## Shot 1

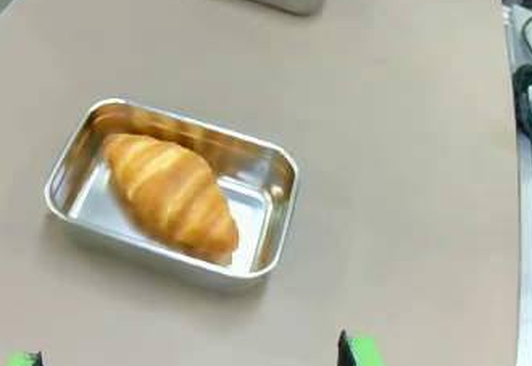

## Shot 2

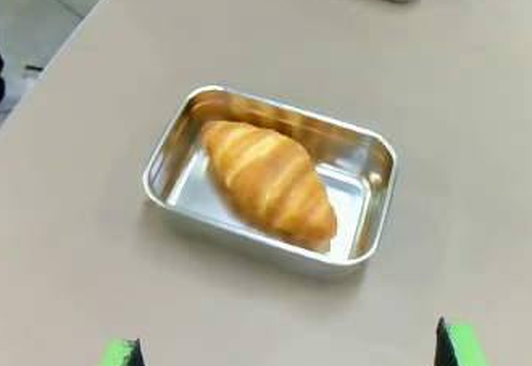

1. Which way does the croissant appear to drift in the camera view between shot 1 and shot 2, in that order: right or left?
right
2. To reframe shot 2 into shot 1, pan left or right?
right
